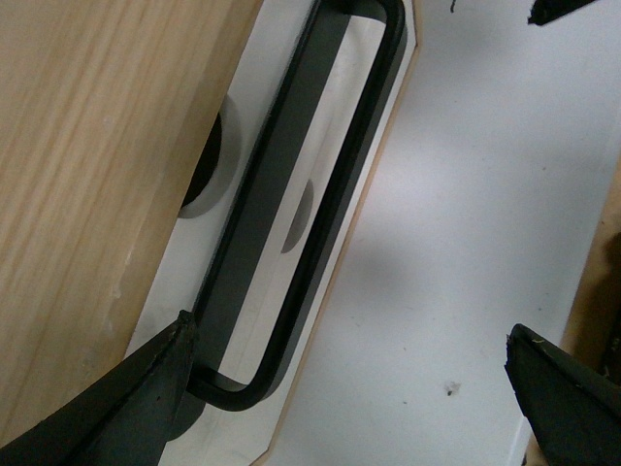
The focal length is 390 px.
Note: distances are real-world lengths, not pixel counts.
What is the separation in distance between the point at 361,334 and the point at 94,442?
0.246 meters

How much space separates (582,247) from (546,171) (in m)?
0.057

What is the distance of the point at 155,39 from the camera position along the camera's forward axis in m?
0.113

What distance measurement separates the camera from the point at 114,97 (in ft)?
0.384

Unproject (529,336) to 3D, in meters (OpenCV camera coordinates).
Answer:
(0.053, 0.024, 0.093)

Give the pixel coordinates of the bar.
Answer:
(325, 184)

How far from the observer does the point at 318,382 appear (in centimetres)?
30.0

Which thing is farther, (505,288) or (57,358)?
(505,288)

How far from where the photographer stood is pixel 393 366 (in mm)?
284

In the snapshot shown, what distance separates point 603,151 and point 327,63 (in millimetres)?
215

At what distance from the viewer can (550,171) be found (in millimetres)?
269

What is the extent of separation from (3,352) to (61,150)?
65 millimetres

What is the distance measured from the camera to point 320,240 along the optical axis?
13.9 centimetres

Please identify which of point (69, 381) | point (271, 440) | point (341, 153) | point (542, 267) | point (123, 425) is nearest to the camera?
point (123, 425)

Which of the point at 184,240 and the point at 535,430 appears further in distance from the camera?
the point at 184,240

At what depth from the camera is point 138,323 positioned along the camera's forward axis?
110mm

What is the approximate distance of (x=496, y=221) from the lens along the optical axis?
0.904ft

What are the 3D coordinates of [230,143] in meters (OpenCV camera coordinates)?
(-0.026, -0.031, 0.125)
